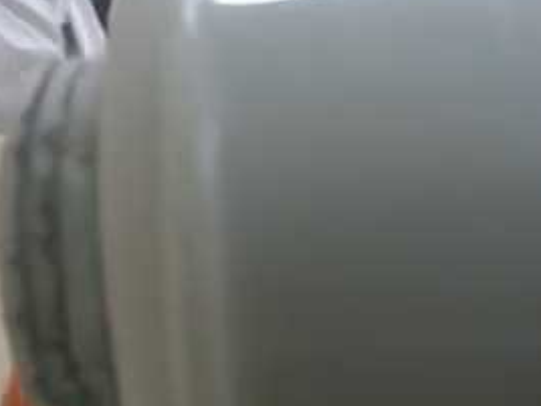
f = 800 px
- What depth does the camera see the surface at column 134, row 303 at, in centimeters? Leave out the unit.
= 5
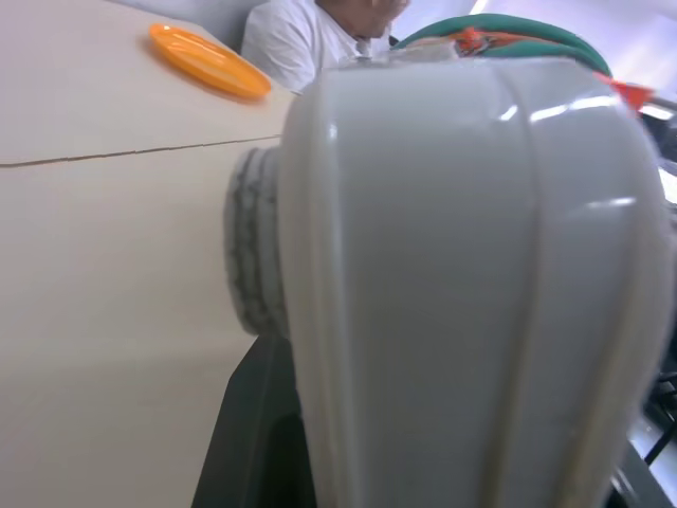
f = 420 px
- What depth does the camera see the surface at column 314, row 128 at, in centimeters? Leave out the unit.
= 6
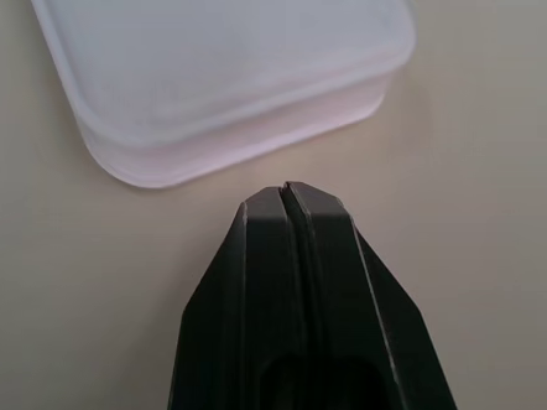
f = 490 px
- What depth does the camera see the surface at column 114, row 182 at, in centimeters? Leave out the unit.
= 11
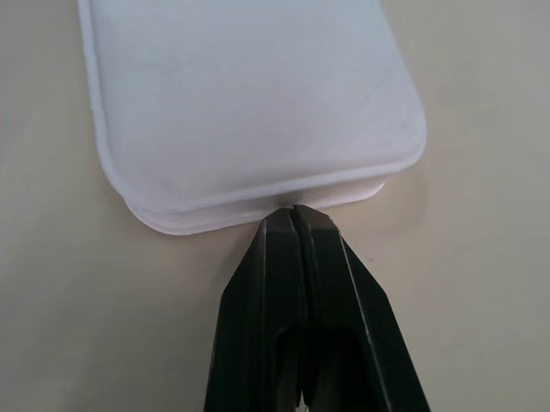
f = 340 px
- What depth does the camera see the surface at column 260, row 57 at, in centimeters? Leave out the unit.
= 10
